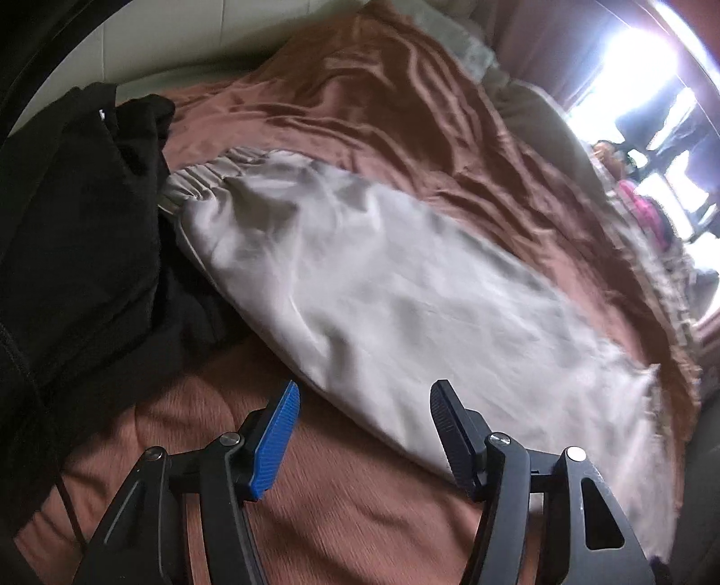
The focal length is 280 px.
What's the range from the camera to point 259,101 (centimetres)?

27.4cm.

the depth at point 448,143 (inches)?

13.6in.

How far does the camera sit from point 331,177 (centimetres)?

21.9cm.

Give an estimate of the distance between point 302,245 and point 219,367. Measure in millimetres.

82mm.

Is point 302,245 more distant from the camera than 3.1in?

Yes.

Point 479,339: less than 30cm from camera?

Yes.

